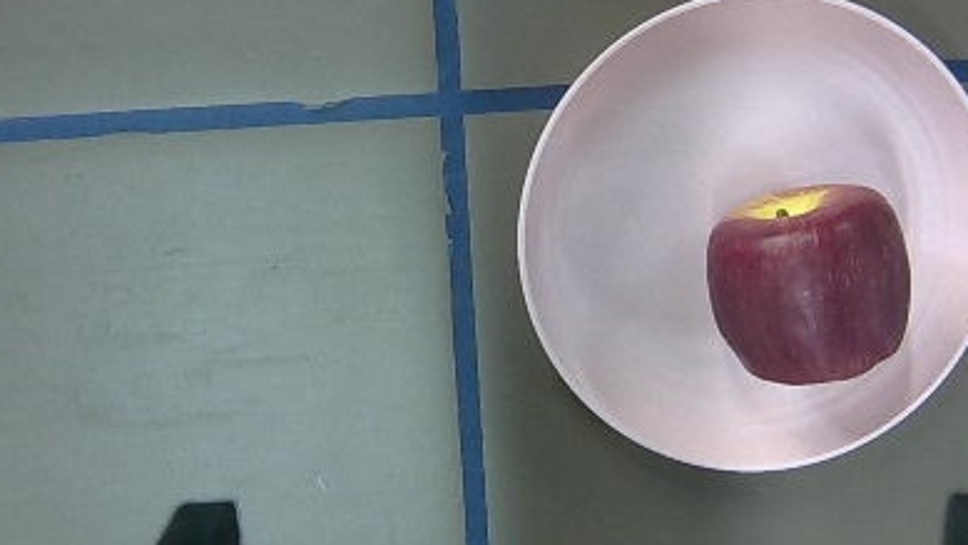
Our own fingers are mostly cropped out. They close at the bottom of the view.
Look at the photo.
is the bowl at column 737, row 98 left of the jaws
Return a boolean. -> false
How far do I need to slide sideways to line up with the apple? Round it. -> 0.09 m right
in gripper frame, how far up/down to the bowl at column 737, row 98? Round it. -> 0.03 m up
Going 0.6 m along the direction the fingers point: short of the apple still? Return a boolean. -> false
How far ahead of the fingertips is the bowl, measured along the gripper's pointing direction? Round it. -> 0.34 m
